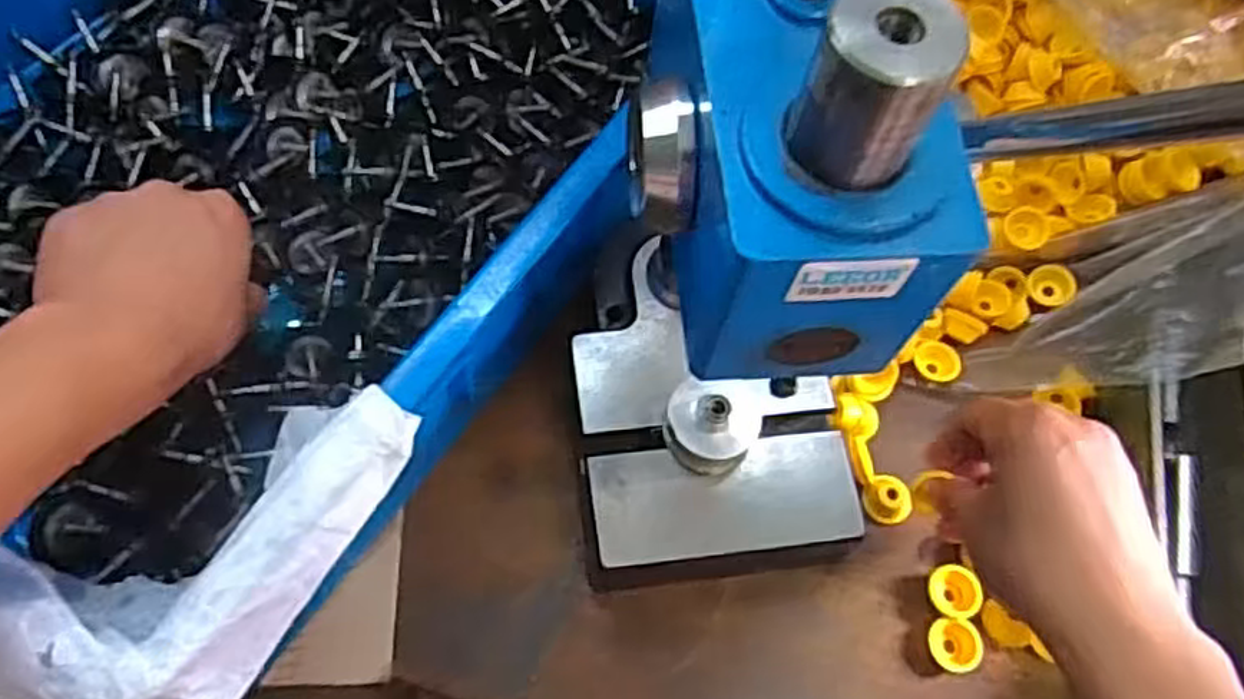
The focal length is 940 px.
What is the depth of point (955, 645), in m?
0.444
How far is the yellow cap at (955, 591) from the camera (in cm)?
45.7
